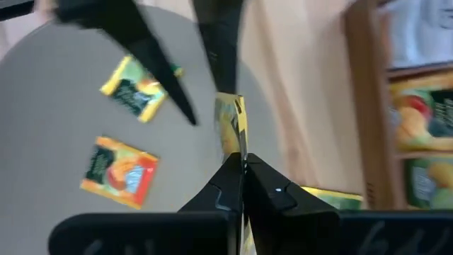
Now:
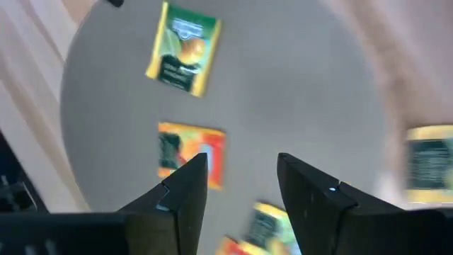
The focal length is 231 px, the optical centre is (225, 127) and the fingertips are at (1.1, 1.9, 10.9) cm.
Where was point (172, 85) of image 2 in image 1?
[123, 106]
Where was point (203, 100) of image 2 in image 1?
[148, 127]
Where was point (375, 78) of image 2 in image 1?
[280, 146]
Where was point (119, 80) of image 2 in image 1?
[70, 86]
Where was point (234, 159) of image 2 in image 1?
[160, 184]
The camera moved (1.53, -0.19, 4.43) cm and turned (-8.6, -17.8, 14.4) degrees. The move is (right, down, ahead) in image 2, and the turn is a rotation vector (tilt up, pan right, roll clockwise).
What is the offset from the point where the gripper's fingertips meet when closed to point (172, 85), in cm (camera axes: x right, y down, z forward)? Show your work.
Match in image 1: (123, 106)
Lens distortion: small
Corrected for the turn = (123, 106) rotated by (8.6, 17.8, -14.4) degrees = (193, 90)
Parallax in x = 193 − 172 = 21 px
Pixels from centre = 193 − 225 = -32 px
Depth = (focal length × move right − pixels from centre × move ahead) / parallax = (231 × 1.53 − (-32) × 4.43) / 21 = (353.43 − (-141.76)) / 21 = 495.19 / 21 = 23.6 cm
Right of the camera = (x − centre x) × depth / focal length = (172 − 225) × 23.6 / 231 = -5.4 cm
Down from the camera = (y − centre y) × depth / focal length = (85 − 127) × 23.6 / 231 = -4.3 cm
From the fingertips = (right, down, depth) − fingertips = (-5.4, -4.3, 23.6) − (1.1, 1.9, 10.9) = (-6.5, -6.2, 12.7) cm
Between the fingers? no
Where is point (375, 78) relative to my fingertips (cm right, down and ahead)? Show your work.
Match in image 1: (280, 146)
Lens distortion: small, but the parallax is too slight for a reliable depth
Depth ≈ 18.7 cm
Right of the camera ≈ 12.4 cm
Down from the camera ≈ -4.0 cm
From the fingertips = (right, down, depth) − fingertips = (12.4, -4.0, 18.7) − (1.1, 1.9, 10.9) = (11.3, -5.9, 7.8) cm
Between the fingers? no
